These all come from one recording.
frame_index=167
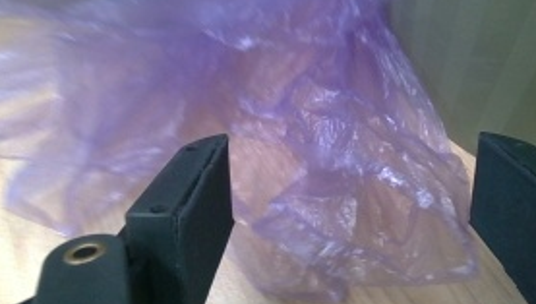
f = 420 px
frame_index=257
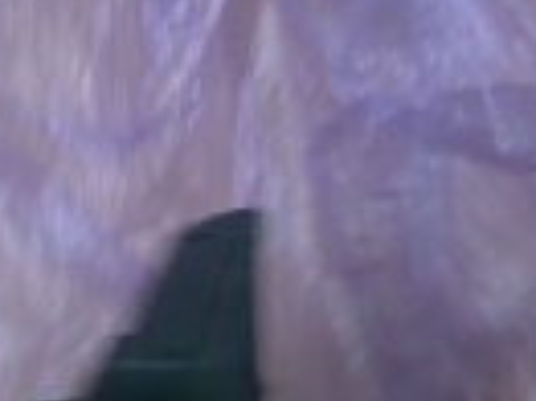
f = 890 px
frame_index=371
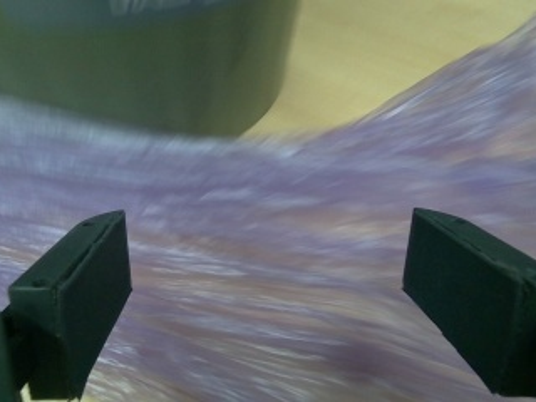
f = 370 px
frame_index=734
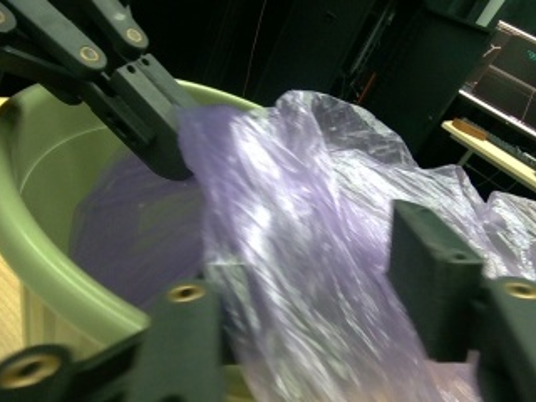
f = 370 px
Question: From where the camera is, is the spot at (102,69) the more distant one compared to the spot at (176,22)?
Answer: no

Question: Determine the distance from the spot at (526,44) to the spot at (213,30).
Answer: roughly 135.8 centimeters

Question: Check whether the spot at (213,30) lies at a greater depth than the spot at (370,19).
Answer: no

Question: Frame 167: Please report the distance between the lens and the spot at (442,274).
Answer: roughly 12.2 centimeters

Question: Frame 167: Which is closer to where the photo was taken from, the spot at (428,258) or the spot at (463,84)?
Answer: the spot at (428,258)

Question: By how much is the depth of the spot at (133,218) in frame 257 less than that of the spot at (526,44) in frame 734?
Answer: 140.1 centimeters

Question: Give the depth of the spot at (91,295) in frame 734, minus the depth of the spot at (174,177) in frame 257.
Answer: -2.8 centimeters

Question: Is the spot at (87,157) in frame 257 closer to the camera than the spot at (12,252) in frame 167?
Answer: yes

